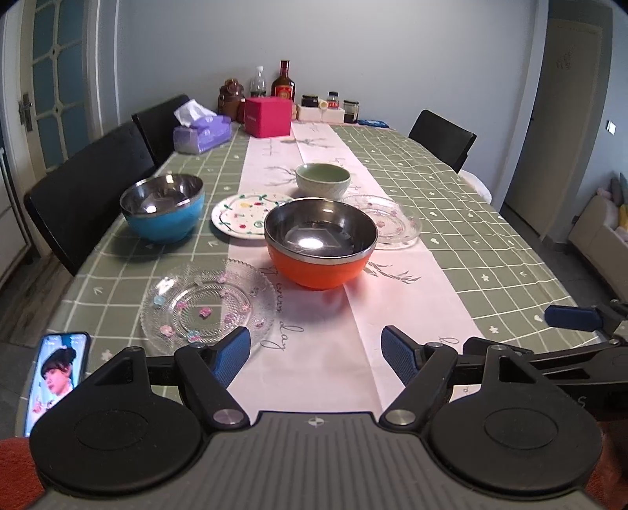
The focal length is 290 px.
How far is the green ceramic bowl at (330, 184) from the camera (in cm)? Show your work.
Actual size ~ 9.2 cm
Edge pixels: (295, 177), (349, 183)
Size in pixels = sqrt((349 - 295)**2 + (183 - 177)**2) = 54 px
Depth = focal length * actual size / size in pixels = 290 * 9.2 / 54 = 49.4 cm
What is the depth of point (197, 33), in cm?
85.8
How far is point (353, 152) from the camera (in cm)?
80.2
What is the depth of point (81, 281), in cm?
30.8
